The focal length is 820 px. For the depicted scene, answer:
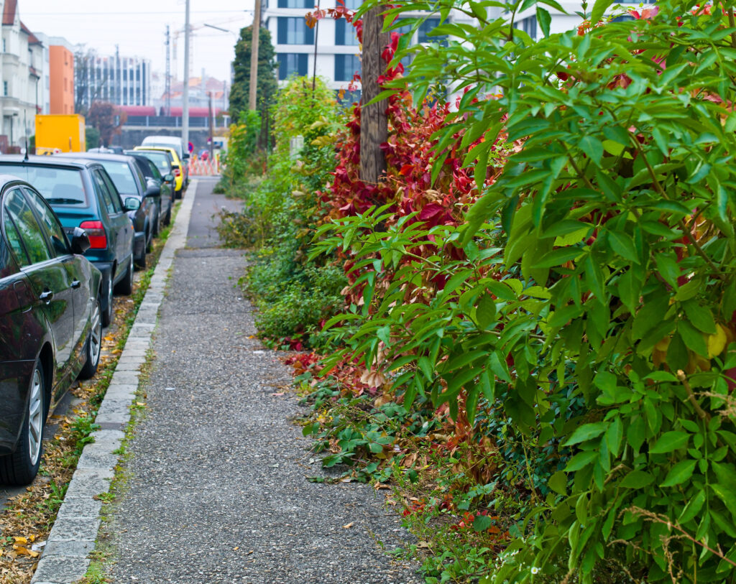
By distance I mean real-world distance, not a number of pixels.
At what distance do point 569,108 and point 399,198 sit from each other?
4526mm

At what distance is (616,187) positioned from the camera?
187 centimetres

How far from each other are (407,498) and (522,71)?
9.78 feet

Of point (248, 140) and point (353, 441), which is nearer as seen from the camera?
point (353, 441)

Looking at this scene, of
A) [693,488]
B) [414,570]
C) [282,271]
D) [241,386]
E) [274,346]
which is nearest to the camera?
[693,488]

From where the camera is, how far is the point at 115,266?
32.1 feet

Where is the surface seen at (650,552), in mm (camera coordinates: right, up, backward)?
(759, -699, -2201)

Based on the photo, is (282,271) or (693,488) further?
(282,271)

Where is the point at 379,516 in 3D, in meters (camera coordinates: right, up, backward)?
(0.06, -1.19, -4.36)

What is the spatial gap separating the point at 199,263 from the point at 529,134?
41.3ft

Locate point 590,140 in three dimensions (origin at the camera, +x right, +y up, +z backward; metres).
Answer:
(0.46, 0.31, -1.70)

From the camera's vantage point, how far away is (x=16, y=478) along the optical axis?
15.5ft

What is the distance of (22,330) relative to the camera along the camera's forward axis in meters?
4.55

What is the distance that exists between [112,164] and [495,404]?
12123mm

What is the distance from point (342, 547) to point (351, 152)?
4.76 meters

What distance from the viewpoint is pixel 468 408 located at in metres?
2.43

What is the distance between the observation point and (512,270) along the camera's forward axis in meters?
3.95

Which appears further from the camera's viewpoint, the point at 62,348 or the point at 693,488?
the point at 62,348

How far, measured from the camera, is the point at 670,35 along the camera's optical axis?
2225 mm

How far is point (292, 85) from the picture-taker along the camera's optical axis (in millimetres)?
16094

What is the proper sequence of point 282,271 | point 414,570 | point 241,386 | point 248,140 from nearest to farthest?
point 414,570
point 241,386
point 282,271
point 248,140

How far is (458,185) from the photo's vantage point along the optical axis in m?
4.85

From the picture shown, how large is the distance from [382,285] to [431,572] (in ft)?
8.62
